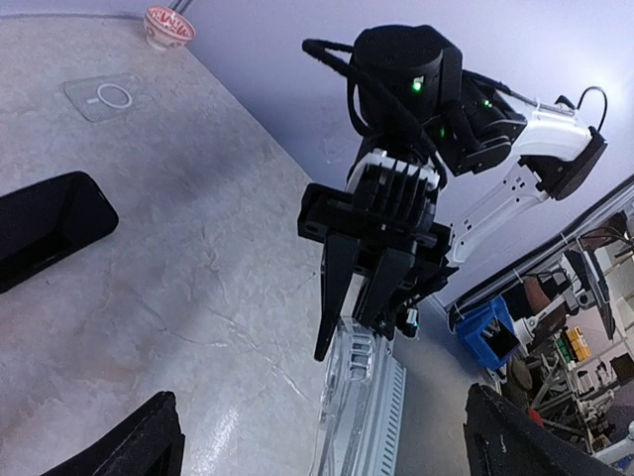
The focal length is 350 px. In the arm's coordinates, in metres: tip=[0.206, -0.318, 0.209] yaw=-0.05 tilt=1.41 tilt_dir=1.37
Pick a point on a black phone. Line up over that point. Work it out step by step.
Black phone: at (52, 218)
Spot straight below the gripper: (128, 472)
Error right in the picture ≈ -0.142 m
Error up in the picture ≈ 0.160 m
Picture right, in the arm's axes = (cos(yaw), sin(yaw)) = (cos(-0.05), sin(-0.05)) = (0.999, -0.050)
Picture up, in the arm's axes = (-sin(yaw), cos(yaw)) = (0.050, 0.999)
Move = error right * picture right + error up * picture up = -0.142 * (0.999, -0.050) + 0.160 * (0.050, 0.999) = (-0.134, 0.167) m
Target = tip + move = (0.206, -0.318) + (-0.134, 0.167) = (0.072, -0.151) m
Distance to move = sqrt((-0.134)^2 + 0.167^2) = 0.214 m
Lined up already (within 0.02 m)? 0.214 >= 0.02, so no
